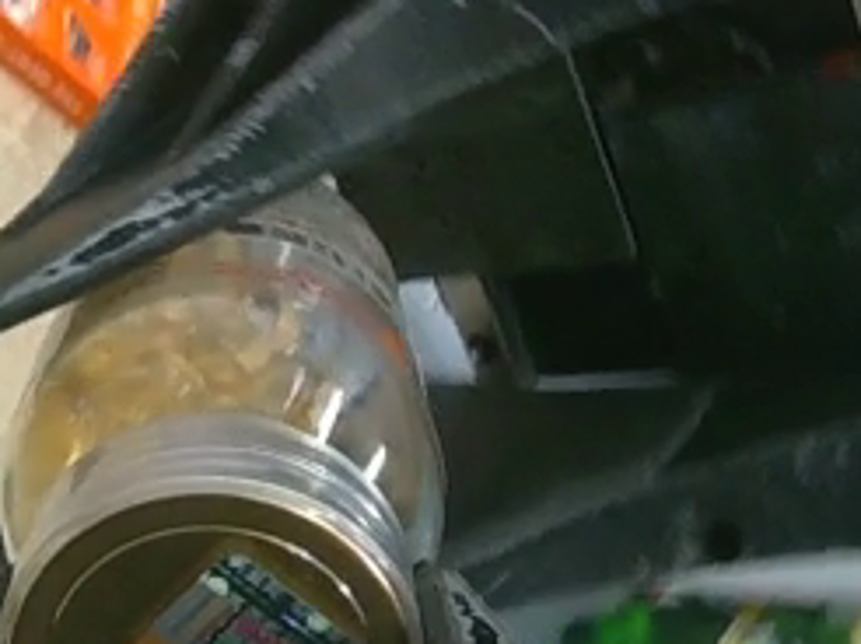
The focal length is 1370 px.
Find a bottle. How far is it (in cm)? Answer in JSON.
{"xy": [222, 484], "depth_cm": 12.0}
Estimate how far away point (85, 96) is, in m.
0.56
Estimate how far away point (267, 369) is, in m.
0.14
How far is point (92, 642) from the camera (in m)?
0.12
